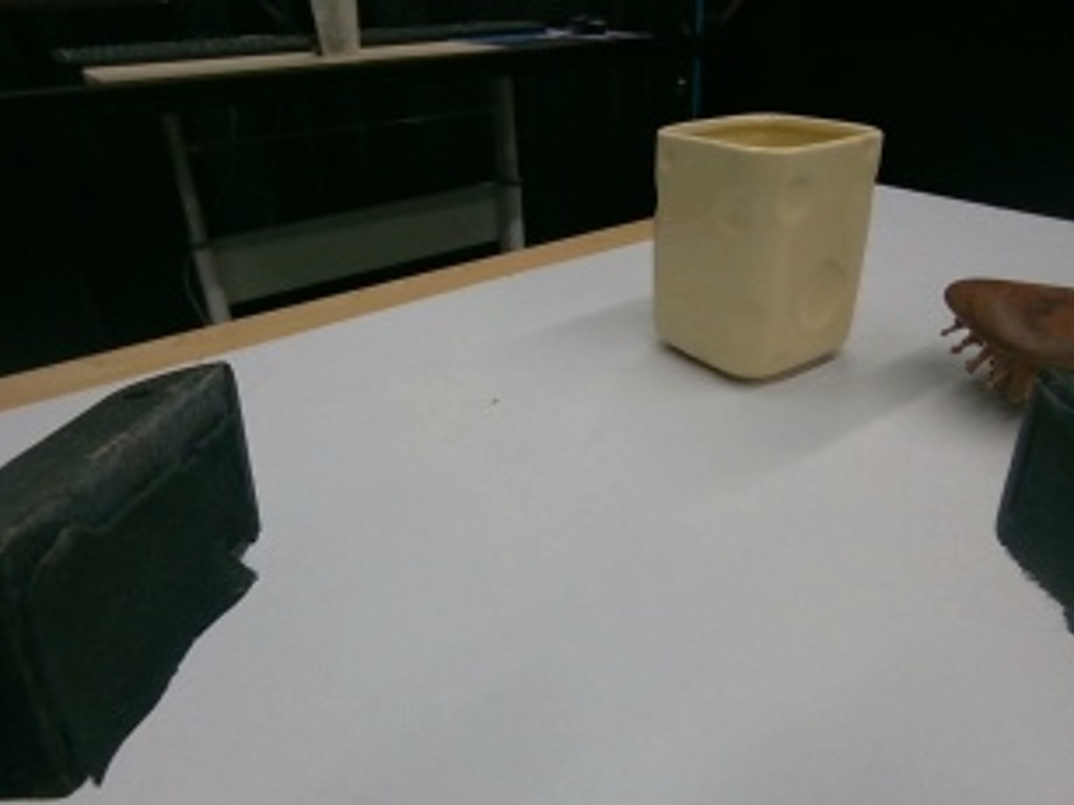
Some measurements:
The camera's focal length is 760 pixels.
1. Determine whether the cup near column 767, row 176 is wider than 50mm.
Yes
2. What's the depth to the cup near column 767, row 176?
~12.4in
